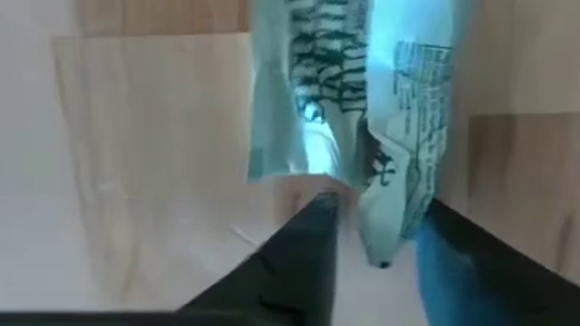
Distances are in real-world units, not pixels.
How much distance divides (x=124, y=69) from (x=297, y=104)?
0.037 metres

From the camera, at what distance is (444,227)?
0.088 metres

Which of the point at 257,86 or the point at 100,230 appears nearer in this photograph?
the point at 257,86

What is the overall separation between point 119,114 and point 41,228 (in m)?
0.032

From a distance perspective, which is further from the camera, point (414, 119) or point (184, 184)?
point (184, 184)

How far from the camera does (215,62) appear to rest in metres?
0.096

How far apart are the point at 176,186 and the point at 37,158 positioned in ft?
0.095

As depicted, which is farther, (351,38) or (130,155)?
(130,155)

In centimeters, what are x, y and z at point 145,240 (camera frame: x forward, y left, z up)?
(10.9, 3.1, -1.7)

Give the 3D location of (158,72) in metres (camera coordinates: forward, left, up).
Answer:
(0.097, 0.026, 0.018)

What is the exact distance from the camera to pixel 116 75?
98mm

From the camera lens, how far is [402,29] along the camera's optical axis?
3.01 inches

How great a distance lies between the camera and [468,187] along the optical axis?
101mm

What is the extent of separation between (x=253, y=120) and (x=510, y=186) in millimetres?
58

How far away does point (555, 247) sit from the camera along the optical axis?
104mm

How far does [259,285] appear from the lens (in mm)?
67

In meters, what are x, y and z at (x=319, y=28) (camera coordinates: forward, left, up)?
(0.083, -0.005, 0.024)

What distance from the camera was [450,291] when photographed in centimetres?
8.1

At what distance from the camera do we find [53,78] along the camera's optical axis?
0.098 metres

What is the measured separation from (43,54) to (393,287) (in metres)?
0.089

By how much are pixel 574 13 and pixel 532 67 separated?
0.044 ft
